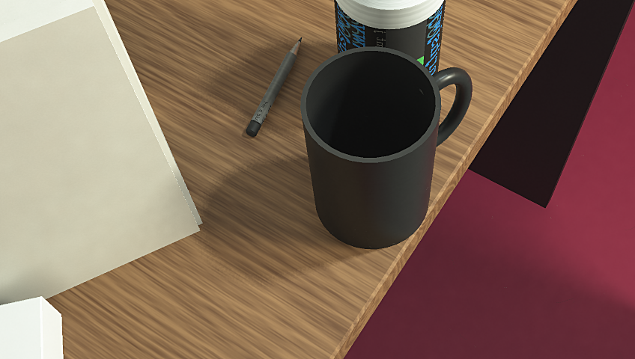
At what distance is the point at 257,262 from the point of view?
19.64 inches

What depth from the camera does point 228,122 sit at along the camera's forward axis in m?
0.553

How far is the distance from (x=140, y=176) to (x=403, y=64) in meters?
0.161

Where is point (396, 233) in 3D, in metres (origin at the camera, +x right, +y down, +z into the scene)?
(0.049, 0.034, 0.484)

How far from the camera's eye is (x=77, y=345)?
0.480 meters

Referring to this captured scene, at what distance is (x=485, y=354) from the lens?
4.290 feet

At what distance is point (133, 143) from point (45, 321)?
132 mm

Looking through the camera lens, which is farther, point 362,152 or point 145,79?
point 145,79

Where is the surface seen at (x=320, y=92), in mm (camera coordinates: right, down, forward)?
(2, -50, 447)

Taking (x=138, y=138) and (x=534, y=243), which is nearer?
(x=138, y=138)

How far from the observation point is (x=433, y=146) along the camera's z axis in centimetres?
42.6

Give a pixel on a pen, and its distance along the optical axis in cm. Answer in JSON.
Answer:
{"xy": [272, 91], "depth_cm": 55.4}

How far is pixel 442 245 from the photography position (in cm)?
140.8

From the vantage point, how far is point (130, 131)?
39.7 centimetres

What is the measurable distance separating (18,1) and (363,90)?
21.1 centimetres

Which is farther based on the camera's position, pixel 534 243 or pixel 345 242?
pixel 534 243

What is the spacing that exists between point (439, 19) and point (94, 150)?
0.219 metres

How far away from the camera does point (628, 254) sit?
4.514ft
